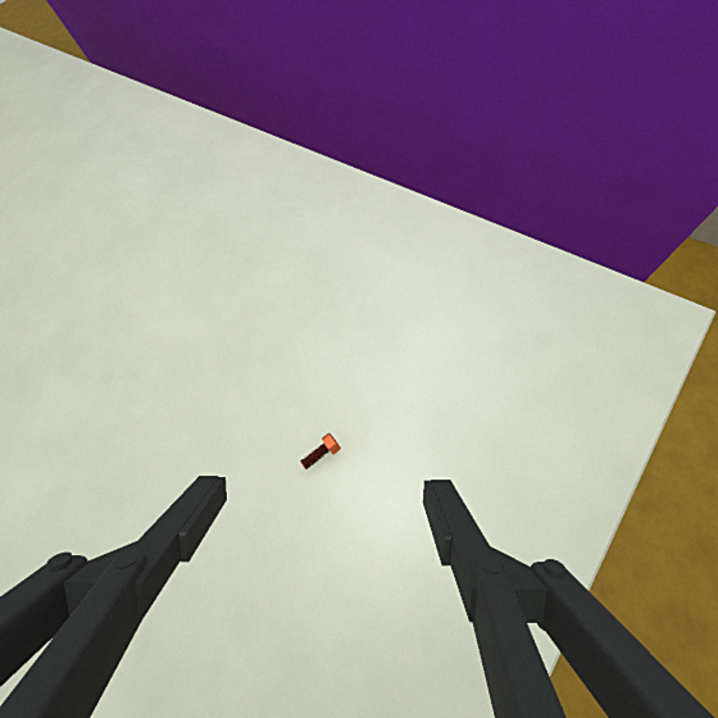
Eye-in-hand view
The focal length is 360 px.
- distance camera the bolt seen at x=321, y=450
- 9.4 inches
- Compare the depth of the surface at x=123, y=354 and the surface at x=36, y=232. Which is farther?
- the surface at x=36, y=232
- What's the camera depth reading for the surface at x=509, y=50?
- 17.3 inches
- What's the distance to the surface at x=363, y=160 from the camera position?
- 29.3 inches
